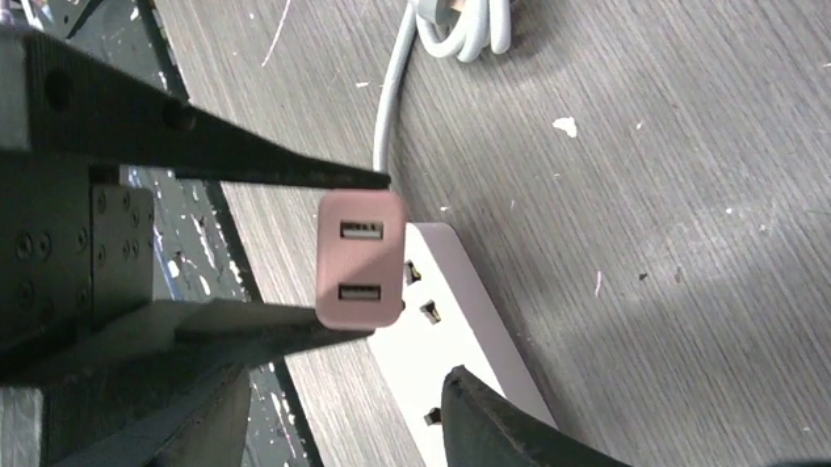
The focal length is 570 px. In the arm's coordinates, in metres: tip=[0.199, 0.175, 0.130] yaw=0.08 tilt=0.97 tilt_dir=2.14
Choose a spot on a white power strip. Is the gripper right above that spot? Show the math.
White power strip: pixel (447, 335)
Going straight down, the gripper lands at: (481, 342)
Gap right in the image ≈ -0.014 m
Gap up in the image ≈ 0.003 m
Image right, in the arm's axes = (cos(yaw), sin(yaw)) = (cos(0.08), sin(0.08)) = (0.997, 0.080)
Image up, in the arm's axes = (-sin(yaw), cos(yaw)) = (-0.080, 0.997)
Move = gap right × image right + gap up × image up = -0.014 × (0.997, 0.080) + 0.003 × (-0.080, 0.997) = (-0.014, 0.002) m
Goal = tip + move = (0.199, 0.175) + (-0.014, 0.002) = (0.185, 0.177) m
Length of the move = √((-0.014)² + 0.002²) = 0.014 m
Lined up (within 0.02 m)? 0.014 < 0.02, so yes
